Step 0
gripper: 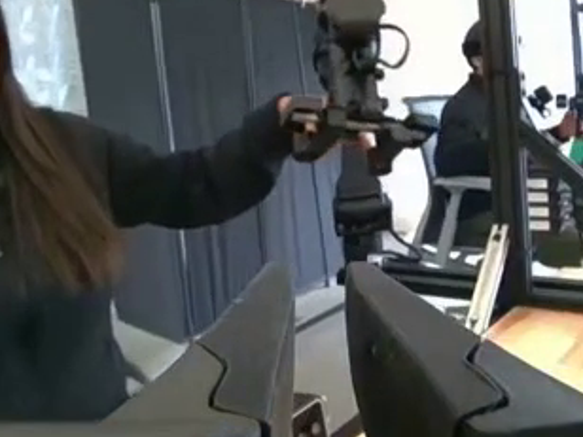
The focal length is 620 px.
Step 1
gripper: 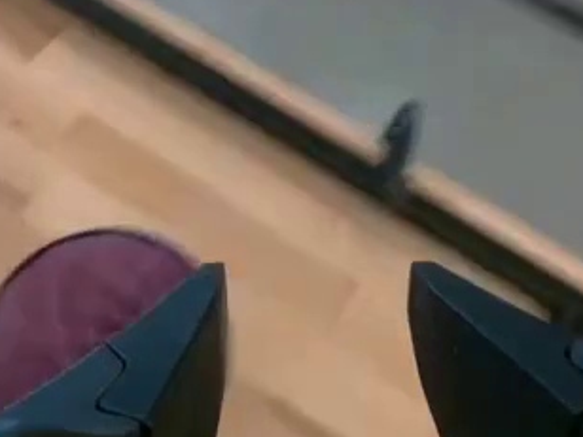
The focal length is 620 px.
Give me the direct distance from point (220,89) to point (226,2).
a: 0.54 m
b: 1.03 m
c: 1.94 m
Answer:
b
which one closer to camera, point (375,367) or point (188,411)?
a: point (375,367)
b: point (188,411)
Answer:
b
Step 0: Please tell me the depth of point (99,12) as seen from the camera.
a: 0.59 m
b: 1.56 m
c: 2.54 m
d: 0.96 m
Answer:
c
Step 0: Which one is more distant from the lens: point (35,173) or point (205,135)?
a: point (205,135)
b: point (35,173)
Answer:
a
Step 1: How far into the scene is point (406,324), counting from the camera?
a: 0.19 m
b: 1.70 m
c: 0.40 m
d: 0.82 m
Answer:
c
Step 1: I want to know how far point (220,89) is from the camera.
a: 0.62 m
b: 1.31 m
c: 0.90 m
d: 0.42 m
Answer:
d
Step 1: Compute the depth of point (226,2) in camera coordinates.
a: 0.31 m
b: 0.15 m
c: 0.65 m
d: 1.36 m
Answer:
d
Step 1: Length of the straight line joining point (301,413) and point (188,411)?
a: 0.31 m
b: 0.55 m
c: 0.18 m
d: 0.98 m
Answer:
a
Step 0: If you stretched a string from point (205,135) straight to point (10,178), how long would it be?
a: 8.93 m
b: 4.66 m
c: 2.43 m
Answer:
c
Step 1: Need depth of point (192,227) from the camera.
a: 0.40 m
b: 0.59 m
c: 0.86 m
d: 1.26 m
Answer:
a
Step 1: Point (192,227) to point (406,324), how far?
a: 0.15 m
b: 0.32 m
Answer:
a
